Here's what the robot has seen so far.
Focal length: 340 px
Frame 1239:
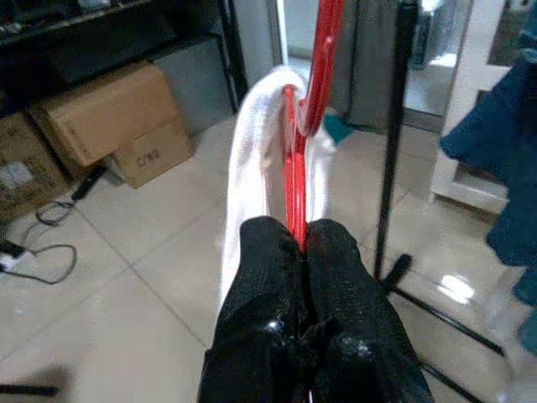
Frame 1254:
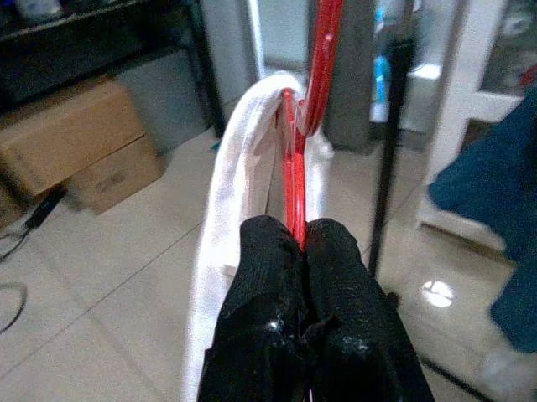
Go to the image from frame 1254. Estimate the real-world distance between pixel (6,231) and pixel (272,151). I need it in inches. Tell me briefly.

Measured in 3D, the distance from pixel (6,231) to pixel (272,151) is 62.1 inches.

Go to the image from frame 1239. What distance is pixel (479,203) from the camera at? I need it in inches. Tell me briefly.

Pixel (479,203) is at a depth of 40.3 inches.

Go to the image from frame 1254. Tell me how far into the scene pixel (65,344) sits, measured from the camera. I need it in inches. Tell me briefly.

The distance between the lens and pixel (65,344) is 36.0 inches.

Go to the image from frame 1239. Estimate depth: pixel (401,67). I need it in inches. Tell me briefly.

The camera sees pixel (401,67) at a depth of 19.5 inches.

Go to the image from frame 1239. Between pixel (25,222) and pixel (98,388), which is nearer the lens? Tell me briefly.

Of pixel (98,388) and pixel (25,222), nearest the camera position is pixel (98,388).

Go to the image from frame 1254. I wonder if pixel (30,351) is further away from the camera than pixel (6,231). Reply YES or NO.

NO

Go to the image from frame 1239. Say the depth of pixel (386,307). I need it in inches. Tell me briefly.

In camera coordinates, pixel (386,307) has a depth of 2.6 inches.

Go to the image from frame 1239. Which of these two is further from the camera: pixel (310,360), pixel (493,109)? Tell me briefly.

Comparing how far pixel (310,360) and pixel (493,109) are from the camera, the farther is pixel (493,109).

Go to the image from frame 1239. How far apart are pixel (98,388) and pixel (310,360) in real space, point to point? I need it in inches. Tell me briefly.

The distance separating pixel (98,388) and pixel (310,360) is roughly 38.8 inches.

